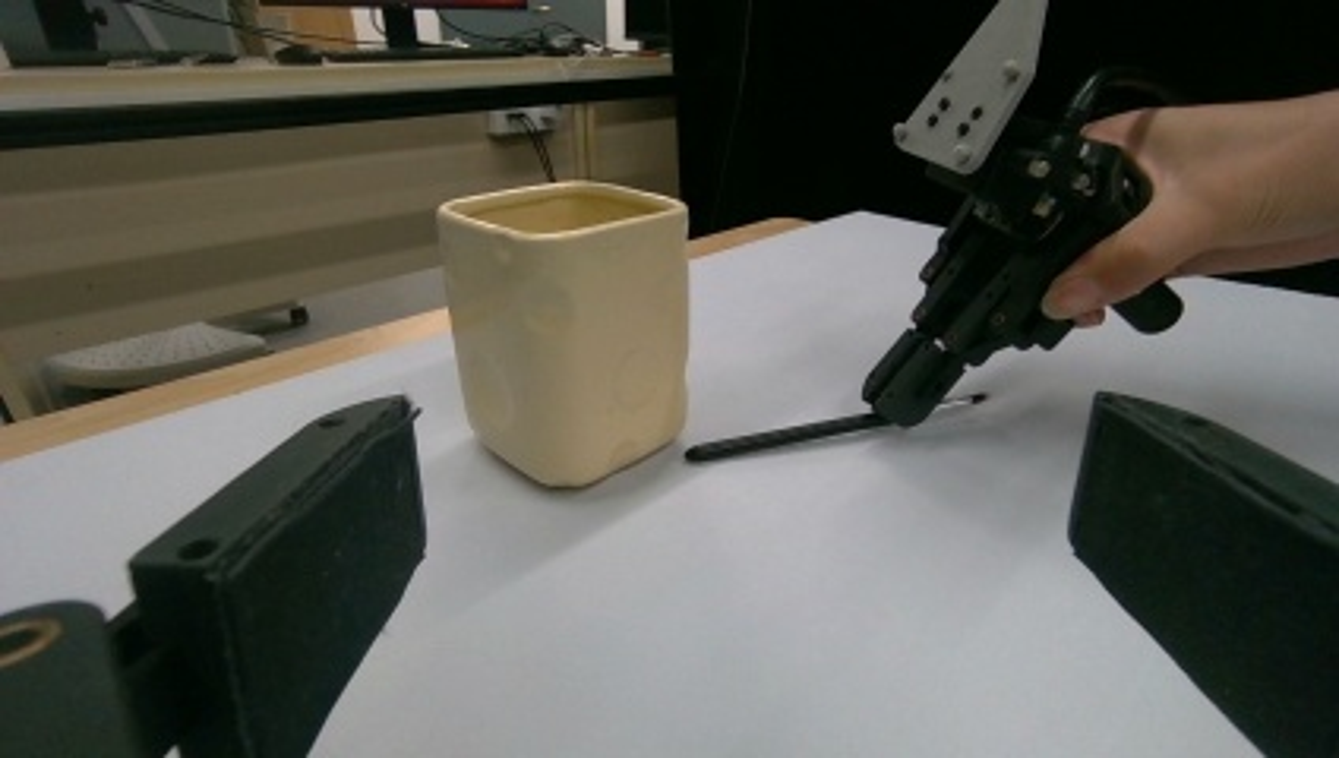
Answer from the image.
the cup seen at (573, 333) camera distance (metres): 0.25
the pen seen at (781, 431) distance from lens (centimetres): 32
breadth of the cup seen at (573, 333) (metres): 0.10
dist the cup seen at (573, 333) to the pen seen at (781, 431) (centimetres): 12
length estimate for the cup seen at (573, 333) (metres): 0.14
